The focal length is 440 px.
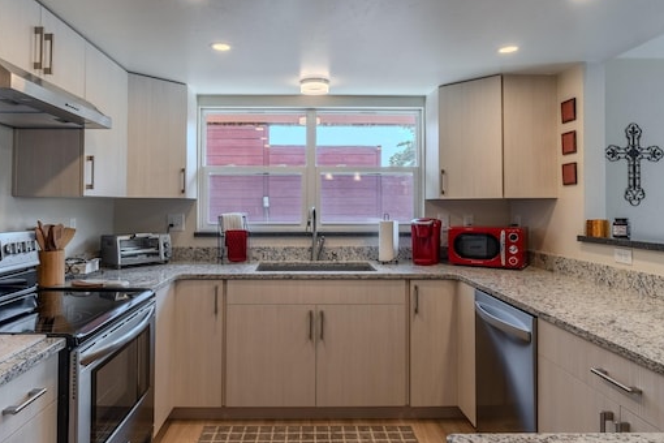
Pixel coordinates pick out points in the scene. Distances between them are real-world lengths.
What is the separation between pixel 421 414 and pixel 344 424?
47 cm

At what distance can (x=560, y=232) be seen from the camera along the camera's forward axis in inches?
109

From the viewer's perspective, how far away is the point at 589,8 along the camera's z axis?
191 centimetres

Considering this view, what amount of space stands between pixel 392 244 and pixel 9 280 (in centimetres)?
219

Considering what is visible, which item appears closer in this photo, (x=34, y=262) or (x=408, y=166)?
(x=34, y=262)

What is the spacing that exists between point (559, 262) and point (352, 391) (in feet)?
4.83

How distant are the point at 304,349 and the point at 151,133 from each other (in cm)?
169

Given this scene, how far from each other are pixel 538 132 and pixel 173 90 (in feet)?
7.80

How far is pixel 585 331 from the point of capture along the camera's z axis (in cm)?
145

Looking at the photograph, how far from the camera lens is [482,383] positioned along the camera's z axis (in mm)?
2310

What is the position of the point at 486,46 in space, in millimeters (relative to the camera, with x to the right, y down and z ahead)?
(805, -917, 2341)

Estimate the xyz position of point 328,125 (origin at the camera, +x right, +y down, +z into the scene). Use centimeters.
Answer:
(-3, -74, 341)

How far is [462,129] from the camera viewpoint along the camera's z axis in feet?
9.66

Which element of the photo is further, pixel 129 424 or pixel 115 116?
pixel 115 116

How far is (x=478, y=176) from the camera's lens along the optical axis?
2.92 m

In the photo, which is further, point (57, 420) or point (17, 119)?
point (17, 119)

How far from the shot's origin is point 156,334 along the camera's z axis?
7.29 feet

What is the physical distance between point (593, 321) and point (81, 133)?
2.43 meters

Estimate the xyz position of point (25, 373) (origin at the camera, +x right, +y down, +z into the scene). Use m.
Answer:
(-0.80, 0.40, 1.12)

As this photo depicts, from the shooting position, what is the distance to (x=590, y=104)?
8.54 feet

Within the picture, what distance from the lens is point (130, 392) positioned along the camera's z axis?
1765mm

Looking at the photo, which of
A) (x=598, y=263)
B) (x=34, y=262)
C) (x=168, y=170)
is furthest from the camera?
(x=168, y=170)

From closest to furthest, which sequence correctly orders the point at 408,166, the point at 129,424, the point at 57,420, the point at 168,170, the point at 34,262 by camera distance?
the point at 57,420
the point at 129,424
the point at 34,262
the point at 168,170
the point at 408,166
